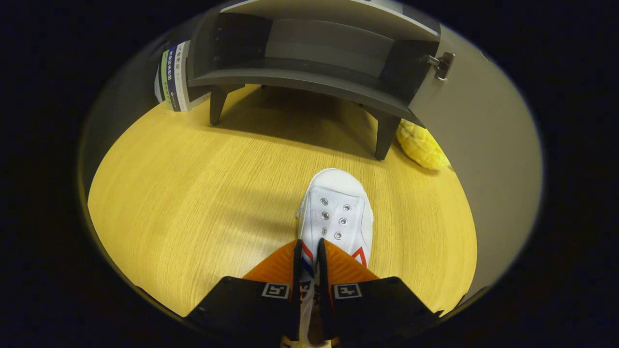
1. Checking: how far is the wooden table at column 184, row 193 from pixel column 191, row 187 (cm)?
I'd say 1.6cm.
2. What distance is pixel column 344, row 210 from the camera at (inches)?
I'd estimate 5.9in.
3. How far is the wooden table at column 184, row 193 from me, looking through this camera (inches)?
It's roughly 6.8in from the lens.
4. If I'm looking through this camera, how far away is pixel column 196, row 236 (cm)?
Pixel column 196, row 236 sits about 14.3cm away.
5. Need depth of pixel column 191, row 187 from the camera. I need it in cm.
18.1cm or so.
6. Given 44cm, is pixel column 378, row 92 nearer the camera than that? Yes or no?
yes
